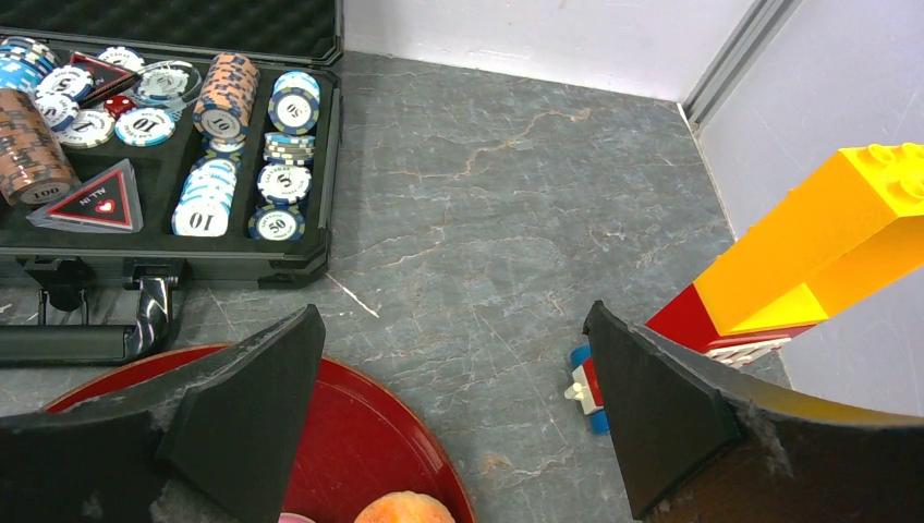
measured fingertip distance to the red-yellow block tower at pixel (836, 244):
14.5 cm
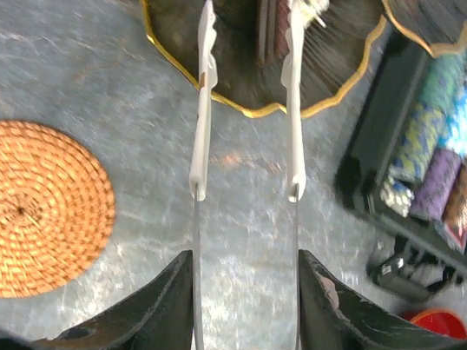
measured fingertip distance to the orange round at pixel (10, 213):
15.9 cm
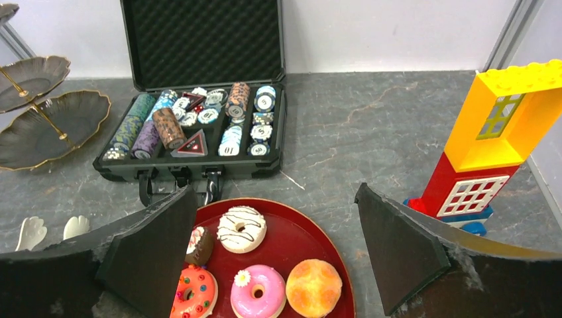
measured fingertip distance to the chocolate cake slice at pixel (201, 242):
27.9 cm
